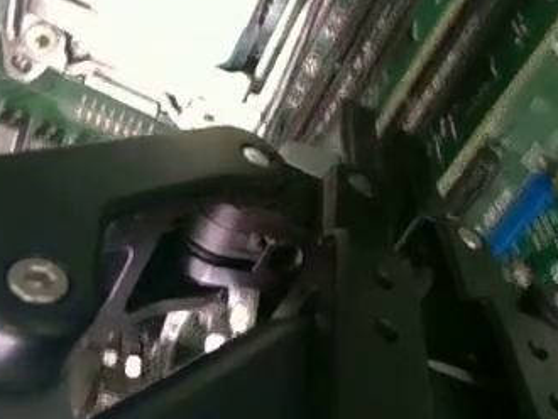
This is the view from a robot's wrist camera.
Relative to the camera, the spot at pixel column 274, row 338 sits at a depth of 87 millimetres.
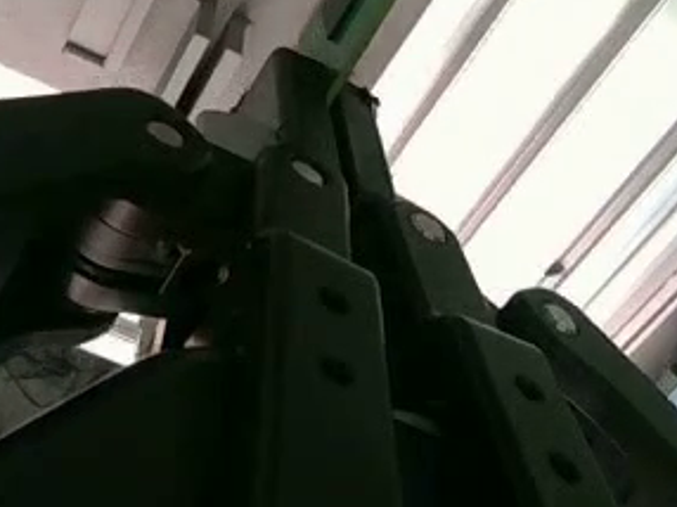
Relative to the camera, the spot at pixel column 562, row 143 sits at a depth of 316 millimetres.
